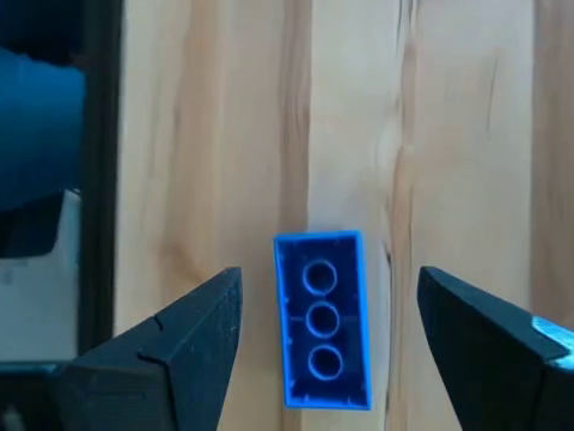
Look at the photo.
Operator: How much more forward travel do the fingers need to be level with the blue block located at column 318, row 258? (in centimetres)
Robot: 2.8 cm
